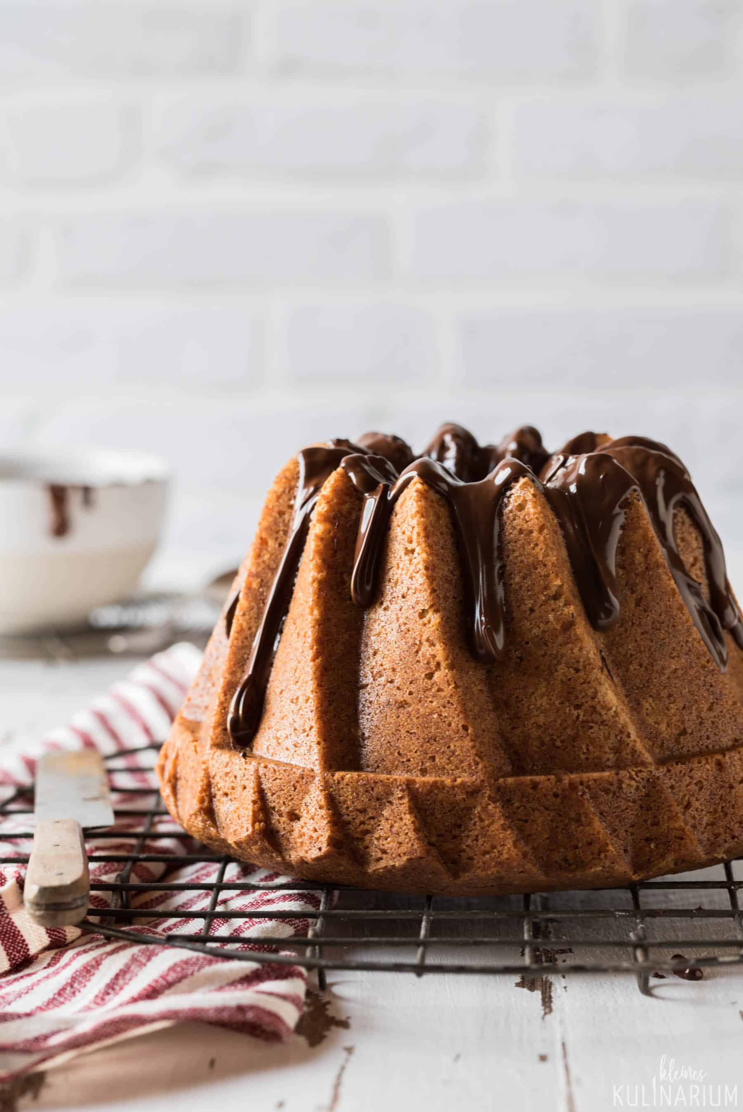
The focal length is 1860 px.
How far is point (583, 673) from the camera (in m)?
0.60
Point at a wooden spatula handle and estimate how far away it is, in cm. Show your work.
Pixel: (57, 874)
Endpoints: (56, 925), (59, 818)
Apparent size = √((59 - 56)² + (925 - 818)²) = 107 px
Real size ≈ 3.2 cm
Depth = focal length · real size / apparent size = 1860 · 3.2 / 107 = 55.6 cm
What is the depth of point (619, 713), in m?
0.60
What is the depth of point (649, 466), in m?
0.63
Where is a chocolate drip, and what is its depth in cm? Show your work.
Pixel: (282, 587)
Endpoints: (235, 743), (330, 440)
Apparent size = √((330 - 235)² + (743 - 440)²) = 318 px
Real size ≈ 10.8 cm
Depth = focal length · real size / apparent size = 1860 · 10.8 / 318 = 63.2 cm
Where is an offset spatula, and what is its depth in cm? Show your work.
Pixel: (63, 834)
Endpoints: (50, 925), (77, 752)
Apparent size = √((77 - 50)² + (925 - 752)²) = 175 px
Real size ≈ 5.7 cm
Depth = focal length · real size / apparent size = 1860 · 5.7 / 175 = 60.6 cm
